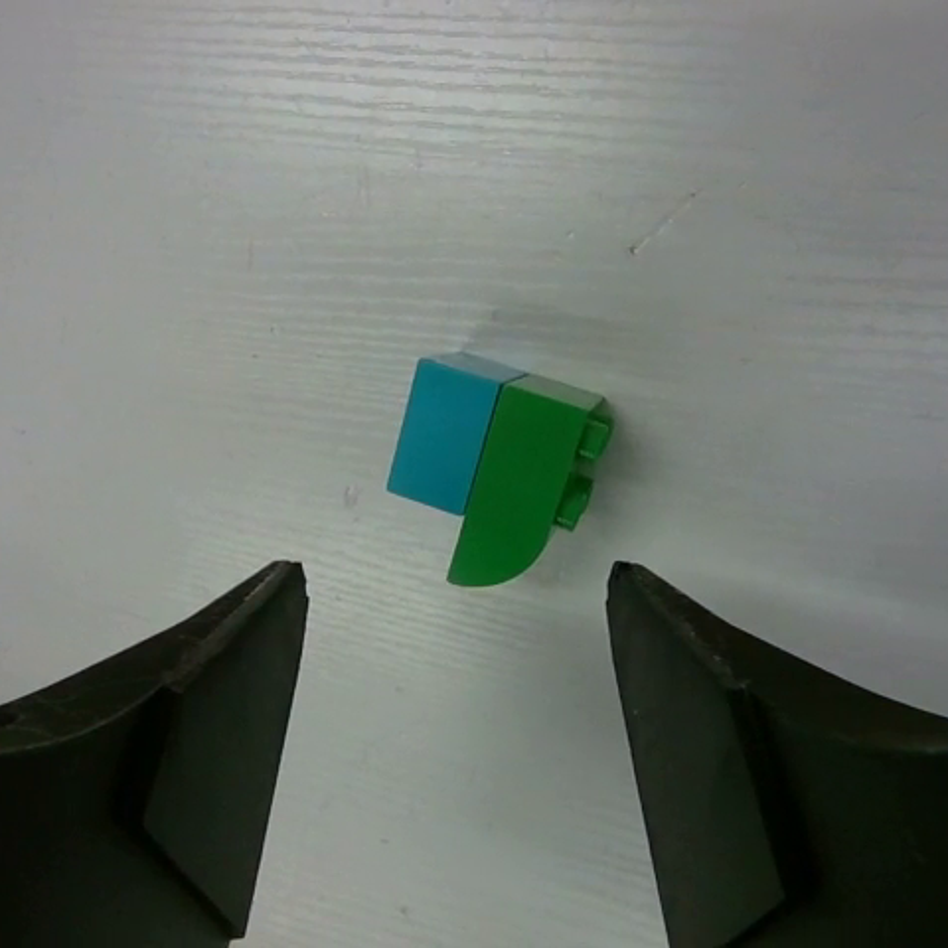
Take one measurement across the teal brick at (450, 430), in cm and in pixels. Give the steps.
Physical size ≈ 1.8 cm
Edge pixels: (406, 415), (484, 442)
Apparent size = √((484 − 406)² + (442 − 415)²) = 83 px
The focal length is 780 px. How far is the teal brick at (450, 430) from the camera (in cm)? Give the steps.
Depth = focal length × physical size ÷ apparent size = 780 × 1.8 ÷ 83 = 16.9 cm
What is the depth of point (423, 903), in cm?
23.2
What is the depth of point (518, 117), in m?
0.183
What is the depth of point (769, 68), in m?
0.165
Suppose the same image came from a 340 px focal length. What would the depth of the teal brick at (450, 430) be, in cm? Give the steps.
Depth = focal length × physical size ÷ apparent size = 340 × 1.8 ÷ 83 = 7.4 cm
